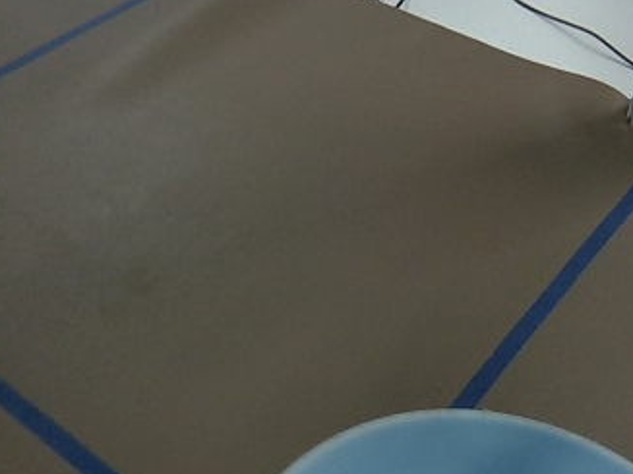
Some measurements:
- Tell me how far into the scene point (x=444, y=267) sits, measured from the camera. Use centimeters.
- 48.8 centimeters.
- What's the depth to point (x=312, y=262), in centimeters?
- 49.6 centimeters.
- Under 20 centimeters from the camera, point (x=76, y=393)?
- No.
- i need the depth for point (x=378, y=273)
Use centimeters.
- 48.8 centimeters.
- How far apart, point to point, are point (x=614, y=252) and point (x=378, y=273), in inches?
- 5.3 inches.
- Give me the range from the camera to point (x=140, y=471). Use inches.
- 16.0 inches.
